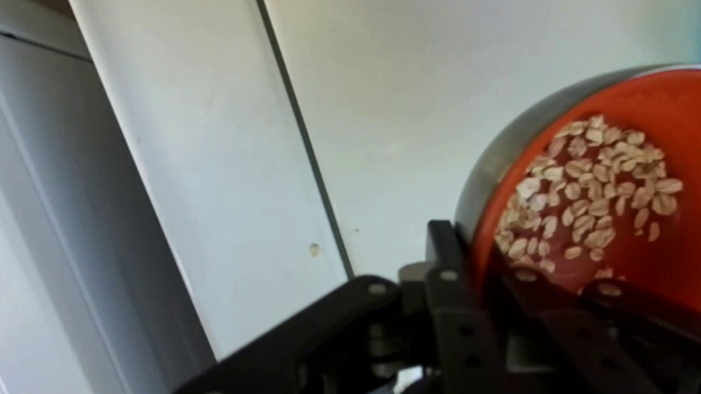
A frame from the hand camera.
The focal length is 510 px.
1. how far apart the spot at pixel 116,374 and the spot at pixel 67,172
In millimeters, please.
Best guess: 124 millimeters.
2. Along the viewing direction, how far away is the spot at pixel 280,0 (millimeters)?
Approximately 256 millimeters.
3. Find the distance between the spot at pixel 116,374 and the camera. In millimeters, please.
It's about 298 millimeters away.
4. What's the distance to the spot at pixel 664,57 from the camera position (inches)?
About 11.2 inches.
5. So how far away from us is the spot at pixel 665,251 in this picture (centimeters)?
The camera is 18.1 centimeters from the spot at pixel 665,251.
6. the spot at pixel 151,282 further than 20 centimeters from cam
Yes
